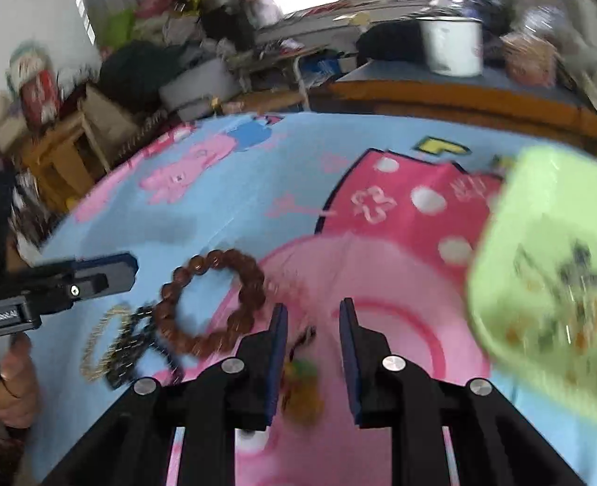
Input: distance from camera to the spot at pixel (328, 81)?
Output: Around 160.7cm.
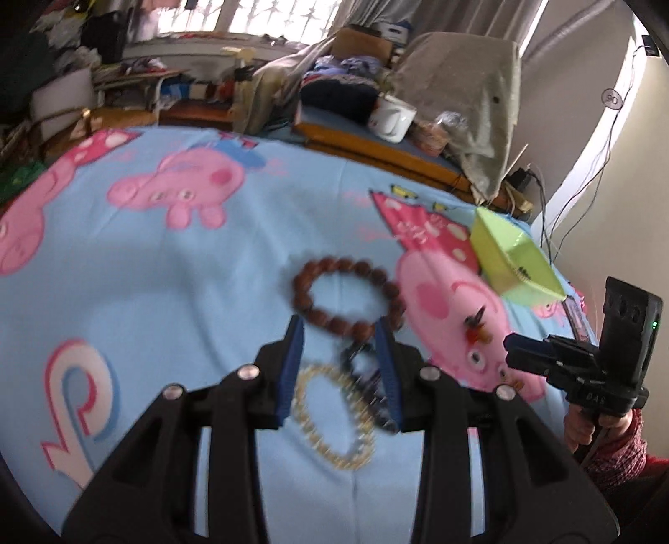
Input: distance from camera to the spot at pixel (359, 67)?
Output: Around 83.6cm.
